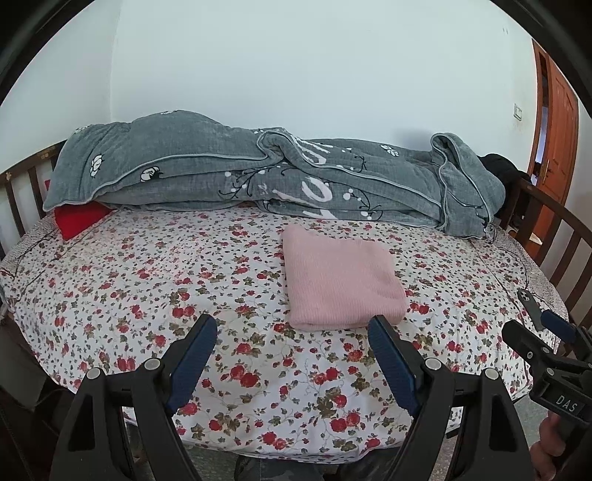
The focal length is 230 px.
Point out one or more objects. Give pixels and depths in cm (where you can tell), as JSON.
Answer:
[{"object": "floral bedsheet", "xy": [148, 289], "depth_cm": 37.6}, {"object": "rumpled grey quilt", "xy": [258, 181], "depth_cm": 62.1}, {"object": "red pillow", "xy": [79, 218]}, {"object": "pink knitted garment", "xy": [340, 277], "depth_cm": 37.6}]

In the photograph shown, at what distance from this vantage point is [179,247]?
1.629 feet

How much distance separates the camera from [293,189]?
62.9 centimetres

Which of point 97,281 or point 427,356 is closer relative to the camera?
point 427,356

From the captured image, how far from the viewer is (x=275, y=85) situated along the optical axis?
0.735m

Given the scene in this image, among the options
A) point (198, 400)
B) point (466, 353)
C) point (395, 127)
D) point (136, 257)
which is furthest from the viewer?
point (395, 127)

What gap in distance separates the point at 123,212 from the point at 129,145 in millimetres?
252

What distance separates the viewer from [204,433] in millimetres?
219

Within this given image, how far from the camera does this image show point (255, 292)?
15.85 inches

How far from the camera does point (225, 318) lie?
0.346 metres

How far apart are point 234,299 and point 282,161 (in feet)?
1.581

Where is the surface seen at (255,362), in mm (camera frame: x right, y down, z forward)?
(-51, 148, 293)

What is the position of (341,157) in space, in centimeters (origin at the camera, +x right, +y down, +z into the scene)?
(16.7, -33.7, 70.5)

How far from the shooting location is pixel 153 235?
1.775ft

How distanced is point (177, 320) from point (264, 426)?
0.702 ft

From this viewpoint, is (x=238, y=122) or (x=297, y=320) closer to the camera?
(x=297, y=320)

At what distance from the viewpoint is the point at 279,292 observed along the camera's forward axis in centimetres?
40.7

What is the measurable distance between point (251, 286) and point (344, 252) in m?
0.194
